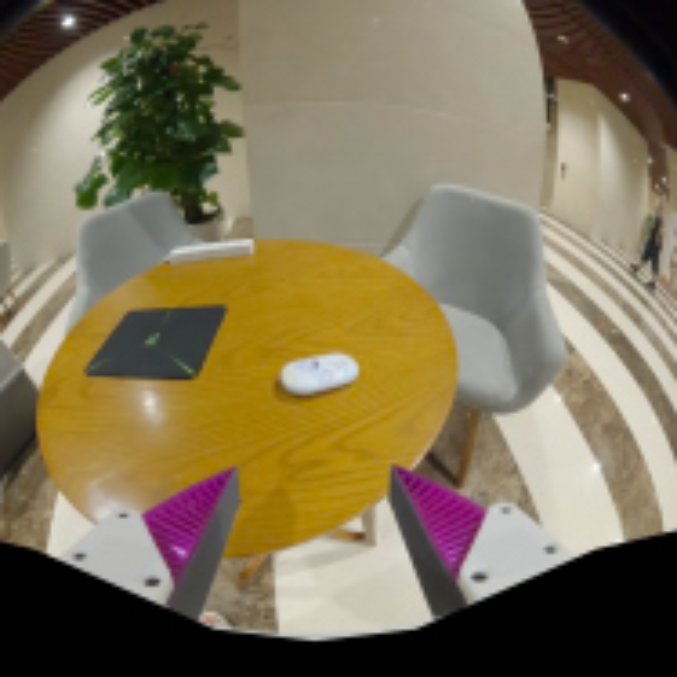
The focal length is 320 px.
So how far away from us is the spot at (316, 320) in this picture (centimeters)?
approx. 56.3 cm
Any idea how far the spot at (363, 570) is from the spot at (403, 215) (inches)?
approx. 55.5 in
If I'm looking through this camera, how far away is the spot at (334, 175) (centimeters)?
approx. 115.1 cm
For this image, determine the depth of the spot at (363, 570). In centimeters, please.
approx. 85.8 cm
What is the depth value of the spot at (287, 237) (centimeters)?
approx. 128.6 cm
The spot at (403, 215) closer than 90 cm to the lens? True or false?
false
